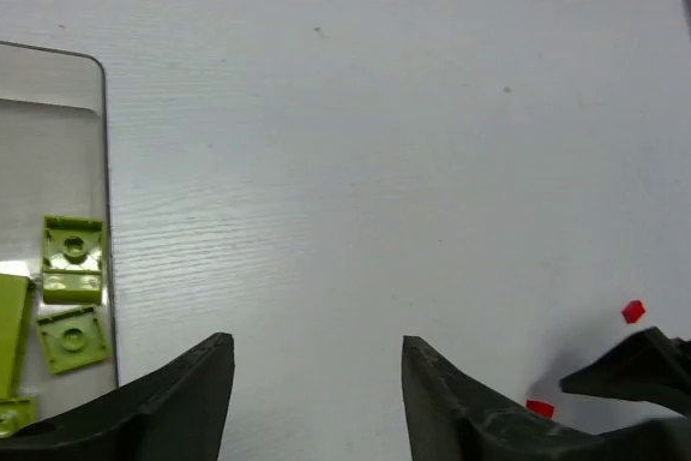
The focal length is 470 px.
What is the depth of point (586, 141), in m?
0.515
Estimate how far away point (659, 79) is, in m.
0.593
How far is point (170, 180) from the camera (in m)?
0.317
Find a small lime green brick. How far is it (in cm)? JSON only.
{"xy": [73, 240], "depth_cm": 27.0}
